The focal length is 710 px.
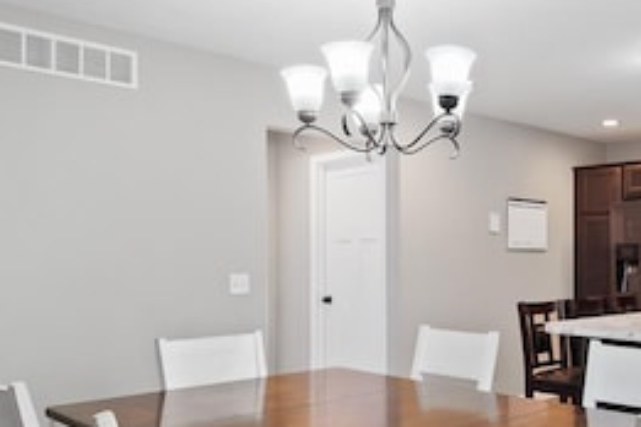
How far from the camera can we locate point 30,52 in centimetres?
362

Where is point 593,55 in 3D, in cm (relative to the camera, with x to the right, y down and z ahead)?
(156, -90, 387)

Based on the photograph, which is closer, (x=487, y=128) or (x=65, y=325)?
(x=65, y=325)

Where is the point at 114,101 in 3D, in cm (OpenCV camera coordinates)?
(-98, -54, 382)

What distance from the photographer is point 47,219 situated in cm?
358

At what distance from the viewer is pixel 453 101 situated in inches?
89.2

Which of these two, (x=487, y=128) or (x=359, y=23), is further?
(x=487, y=128)

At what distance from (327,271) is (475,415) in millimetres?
3531

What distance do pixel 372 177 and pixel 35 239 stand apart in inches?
89.2

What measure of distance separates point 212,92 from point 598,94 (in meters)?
2.59

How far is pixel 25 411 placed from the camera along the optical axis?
1.76 meters

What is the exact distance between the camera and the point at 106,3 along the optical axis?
3.51 m

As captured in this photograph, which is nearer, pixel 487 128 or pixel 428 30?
pixel 428 30

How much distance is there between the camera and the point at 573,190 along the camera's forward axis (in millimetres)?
6228

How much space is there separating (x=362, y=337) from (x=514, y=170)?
190cm

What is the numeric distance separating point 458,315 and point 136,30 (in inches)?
113

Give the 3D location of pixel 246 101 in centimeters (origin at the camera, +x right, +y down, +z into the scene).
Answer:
(-38, -63, 425)

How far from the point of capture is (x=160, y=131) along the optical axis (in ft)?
12.9

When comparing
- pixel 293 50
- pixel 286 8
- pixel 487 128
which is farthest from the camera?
pixel 487 128

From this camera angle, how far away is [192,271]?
157 inches

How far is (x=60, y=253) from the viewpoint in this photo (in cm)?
360

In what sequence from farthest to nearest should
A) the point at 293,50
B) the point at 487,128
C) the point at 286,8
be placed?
the point at 487,128, the point at 293,50, the point at 286,8

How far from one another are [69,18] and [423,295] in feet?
8.92
